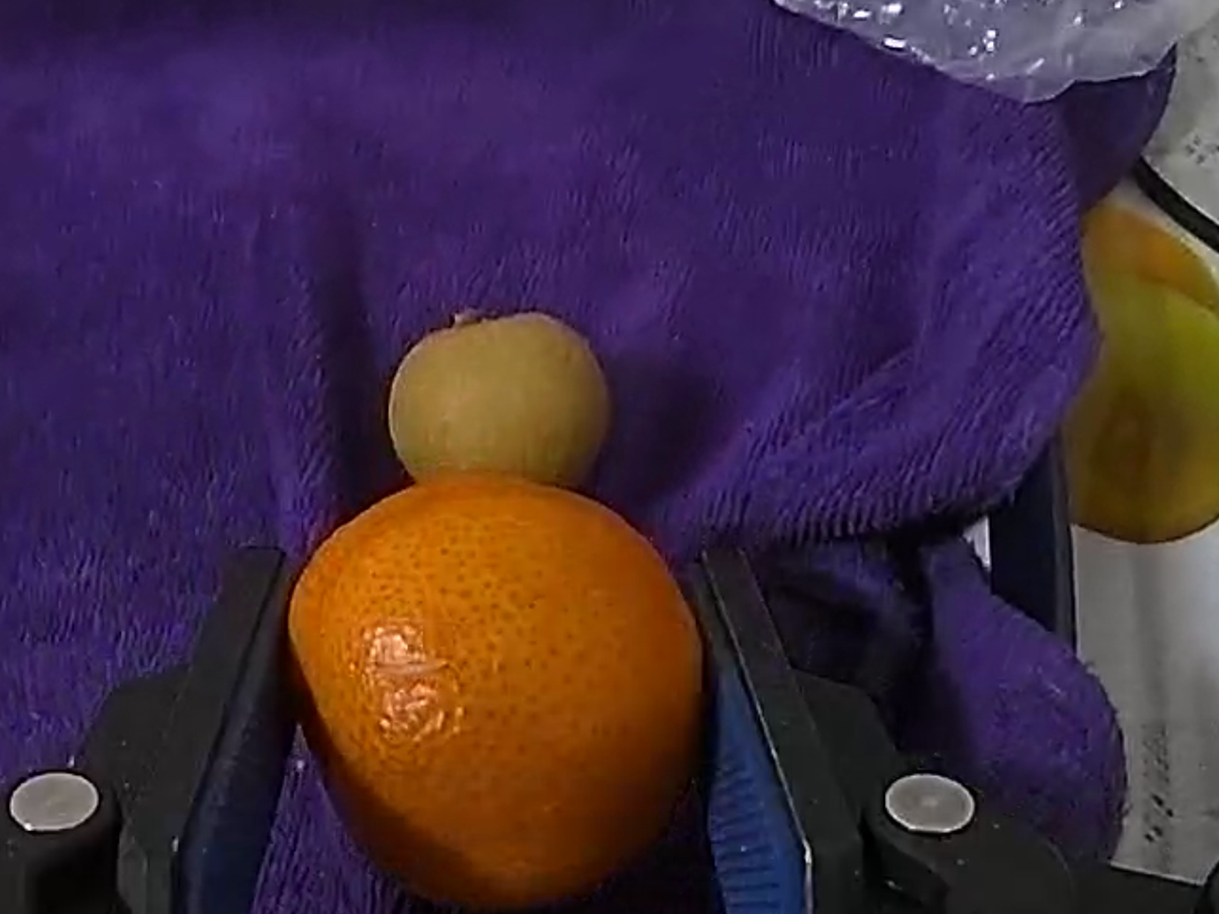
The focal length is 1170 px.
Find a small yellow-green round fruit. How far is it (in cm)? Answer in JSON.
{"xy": [497, 401], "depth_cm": 13.9}
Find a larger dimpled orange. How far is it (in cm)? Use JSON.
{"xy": [491, 689], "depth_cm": 9.1}
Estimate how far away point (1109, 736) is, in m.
0.09
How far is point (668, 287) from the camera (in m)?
0.17
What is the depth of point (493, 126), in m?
0.20
